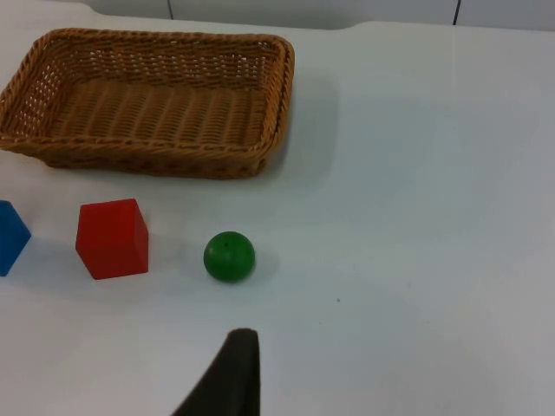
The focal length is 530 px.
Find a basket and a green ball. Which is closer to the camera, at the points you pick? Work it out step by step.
Basket: at (147, 105), depth ≈ 60.5 cm
Green ball: at (229, 255), depth ≈ 43.7 cm
Comparison: 43.7 < 60.5
Closer: green ball
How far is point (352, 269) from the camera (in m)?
0.461
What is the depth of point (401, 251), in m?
0.470
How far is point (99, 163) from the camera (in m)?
0.539
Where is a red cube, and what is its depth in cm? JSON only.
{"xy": [112, 239], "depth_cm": 43.4}
